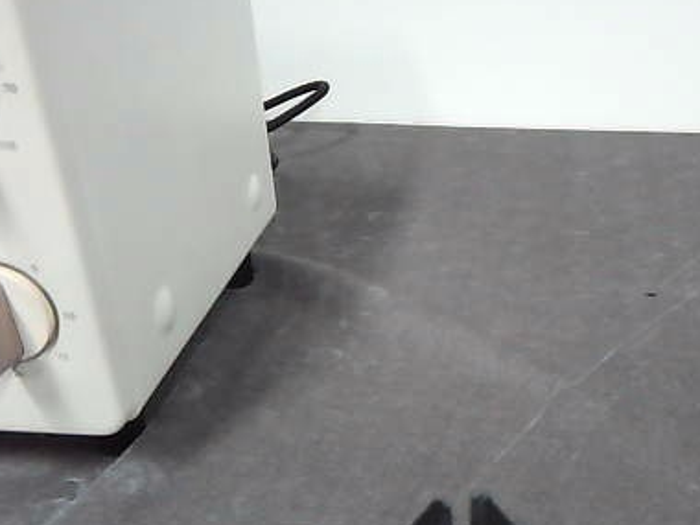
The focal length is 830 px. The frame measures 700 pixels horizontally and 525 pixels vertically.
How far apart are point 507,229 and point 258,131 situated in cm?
16.6

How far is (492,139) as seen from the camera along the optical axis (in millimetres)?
674

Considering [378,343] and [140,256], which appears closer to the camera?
[140,256]

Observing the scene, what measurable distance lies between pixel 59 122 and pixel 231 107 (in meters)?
0.148

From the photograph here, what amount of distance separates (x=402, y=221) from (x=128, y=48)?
26.0 centimetres

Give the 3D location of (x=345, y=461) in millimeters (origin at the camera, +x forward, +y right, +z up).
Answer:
(326, -2, -79)

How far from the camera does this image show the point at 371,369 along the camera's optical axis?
38.4cm

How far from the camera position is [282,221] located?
1.786 feet

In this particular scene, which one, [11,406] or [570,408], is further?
[570,408]

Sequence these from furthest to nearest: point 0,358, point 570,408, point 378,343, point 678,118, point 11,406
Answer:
point 678,118 → point 378,343 → point 570,408 → point 11,406 → point 0,358

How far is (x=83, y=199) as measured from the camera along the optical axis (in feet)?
0.912

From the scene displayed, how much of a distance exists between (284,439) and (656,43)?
0.475 m

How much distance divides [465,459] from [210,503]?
0.097 metres

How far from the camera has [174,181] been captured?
1.127 feet

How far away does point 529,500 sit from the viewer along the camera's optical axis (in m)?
0.298

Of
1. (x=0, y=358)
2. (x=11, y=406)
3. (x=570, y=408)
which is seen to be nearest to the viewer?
(x=0, y=358)

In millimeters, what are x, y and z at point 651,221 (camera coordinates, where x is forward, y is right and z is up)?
(517, 192, 27)

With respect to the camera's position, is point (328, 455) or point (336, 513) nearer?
point (336, 513)

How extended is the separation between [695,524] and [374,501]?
0.117 meters

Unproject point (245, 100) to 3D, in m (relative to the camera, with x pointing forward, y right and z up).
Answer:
(0.428, -0.050, 0.079)

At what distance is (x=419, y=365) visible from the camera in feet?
1.258

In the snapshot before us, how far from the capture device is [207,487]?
319 millimetres

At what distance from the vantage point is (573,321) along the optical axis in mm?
411
